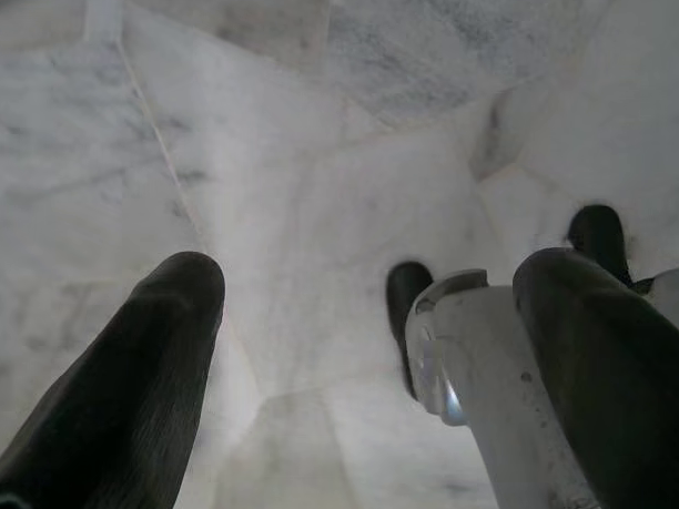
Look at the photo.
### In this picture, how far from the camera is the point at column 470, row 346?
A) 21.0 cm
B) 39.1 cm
A)

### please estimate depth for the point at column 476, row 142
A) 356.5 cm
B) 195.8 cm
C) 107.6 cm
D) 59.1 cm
D)

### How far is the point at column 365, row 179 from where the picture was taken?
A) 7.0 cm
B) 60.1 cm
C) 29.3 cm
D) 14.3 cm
B)

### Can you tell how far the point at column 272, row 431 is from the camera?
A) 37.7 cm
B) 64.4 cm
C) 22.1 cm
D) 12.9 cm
B)

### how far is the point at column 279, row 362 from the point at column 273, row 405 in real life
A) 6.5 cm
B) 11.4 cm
A)

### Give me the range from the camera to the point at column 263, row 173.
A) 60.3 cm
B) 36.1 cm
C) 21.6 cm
A)

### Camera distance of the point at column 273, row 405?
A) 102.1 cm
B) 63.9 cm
B)

